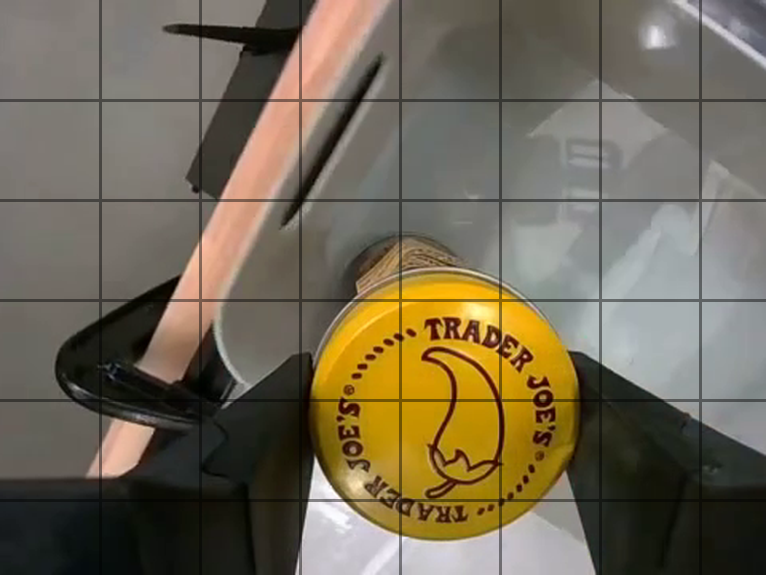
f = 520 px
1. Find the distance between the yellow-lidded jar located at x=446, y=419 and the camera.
8.3 centimetres
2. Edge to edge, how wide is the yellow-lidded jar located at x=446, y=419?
4.5 centimetres
